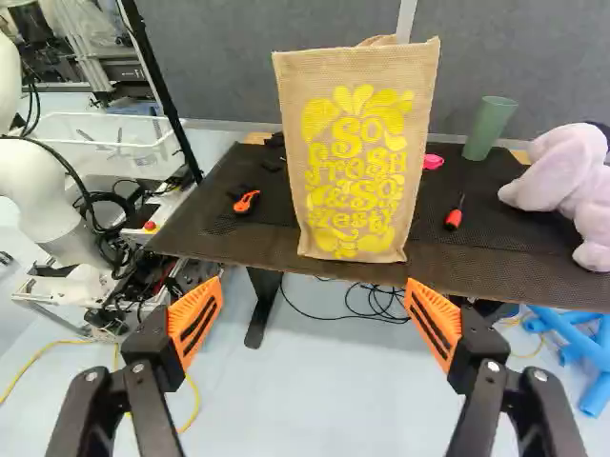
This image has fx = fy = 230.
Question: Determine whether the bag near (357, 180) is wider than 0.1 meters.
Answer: yes

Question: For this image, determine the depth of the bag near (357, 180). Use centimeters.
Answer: Roughly 35.1 centimeters from the viewpoint.

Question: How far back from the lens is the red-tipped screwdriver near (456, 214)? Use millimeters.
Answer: About 518 millimeters.

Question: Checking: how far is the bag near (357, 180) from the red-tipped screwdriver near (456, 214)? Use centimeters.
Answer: ~30.9 centimeters

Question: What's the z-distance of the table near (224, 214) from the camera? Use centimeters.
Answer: Its depth is about 56.8 centimeters.

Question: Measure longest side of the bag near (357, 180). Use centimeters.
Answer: I'd say 34.5 centimeters.

